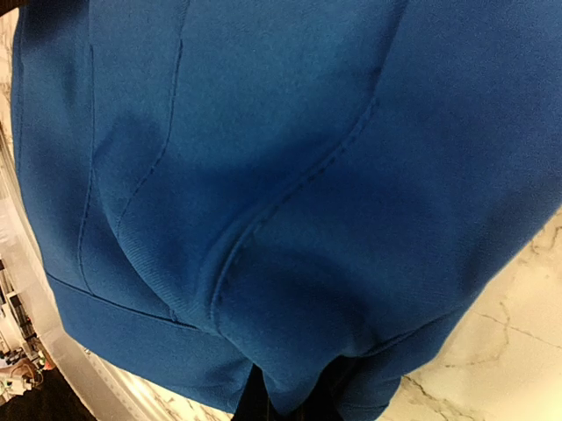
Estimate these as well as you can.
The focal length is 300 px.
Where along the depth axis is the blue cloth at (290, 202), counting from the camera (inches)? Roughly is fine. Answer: 3
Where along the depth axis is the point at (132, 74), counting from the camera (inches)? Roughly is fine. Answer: 3
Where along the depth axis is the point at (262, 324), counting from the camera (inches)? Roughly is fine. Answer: 3
